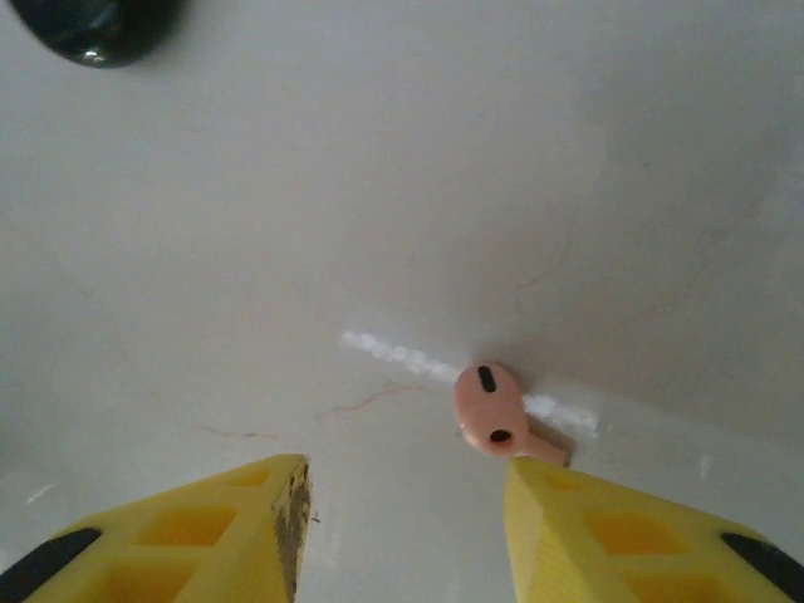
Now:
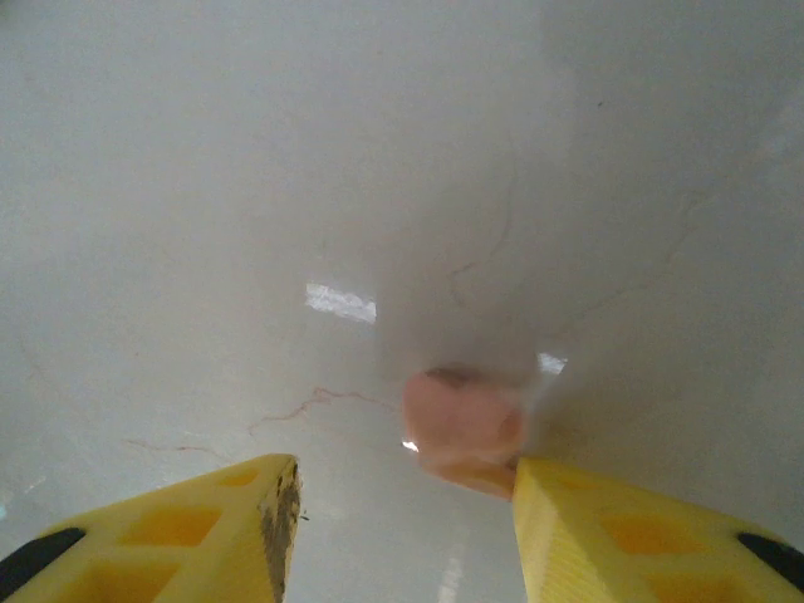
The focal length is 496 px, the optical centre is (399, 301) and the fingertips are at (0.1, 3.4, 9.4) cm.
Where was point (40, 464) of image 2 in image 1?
[110, 446]
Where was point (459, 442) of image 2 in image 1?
[509, 429]
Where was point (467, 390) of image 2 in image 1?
[521, 384]
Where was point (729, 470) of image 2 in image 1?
[732, 463]
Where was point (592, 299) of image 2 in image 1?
[629, 313]
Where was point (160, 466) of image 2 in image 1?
[225, 451]
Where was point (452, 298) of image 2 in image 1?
[514, 308]
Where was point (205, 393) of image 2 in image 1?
[277, 386]
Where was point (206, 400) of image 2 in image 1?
[278, 391]
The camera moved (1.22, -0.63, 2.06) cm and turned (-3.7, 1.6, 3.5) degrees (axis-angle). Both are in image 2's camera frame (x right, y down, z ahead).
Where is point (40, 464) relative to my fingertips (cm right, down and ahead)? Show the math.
Same point in image 1: (110, 446)
Lens distortion: small
With the camera's turn undone = (110, 446) rotated by (3.7, -1.6, -3.5) degrees = (105, 432)
Shift in x = 105 − 40 = 65 px
Pixels from centre = 105 − 399 = -294 px
Depth = (focal length × move right − pixels from centre × move ahead) / shift = (496 × 1.22 − (-294) × 2.06) / 65 = (605.12 − (-605.64)) / 65 = 1210.76 / 65 = 18.6 cm
Right of the camera ≈ -13.7 cm
Down from the camera ≈ 6.2 cm
Offset = (right, down, depth) − fingertips = (-13.7, 6.2, 18.6) − (0.1, 3.4, 9.4) = (-13.8, 2.8, 9.2) cm
Would closing now pinch that exact spot? no
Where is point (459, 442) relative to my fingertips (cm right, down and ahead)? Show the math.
Same point in image 1: (509, 429)
Lens distortion: small
With the camera's turn undone = (509, 429) rotated by (3.7, -1.6, -3.5) degrees = (500, 388)
Shift in y = 388 − 442 = -54 px
Pixels from centre = 388 − 301 = 87 px
Depth = (focal length × move down − pixels from centre × move ahead) / shift = (496 × (-0.63) − 87 × 2.06) / (-54) = (-312.48 − 179.22) / (-54) = -491.7 / (-54) = 9.1 cm
Right of the camera = (x − centre x) × depth / focal length = (459 − 399) × 9.1 / 496 = 1.1 cm
Down from the camera = (y − centre y) × depth / focal length = (442 − 301) × 9.1 / 496 = 2.6 cm
Offset = (right, down, depth) − fingertips = (1.1, 2.6, 9.1) − (0.1, 3.4, 9.4) = (1.0, -0.8, -0.3) cm
Would closing now pinch that exact spot? yes
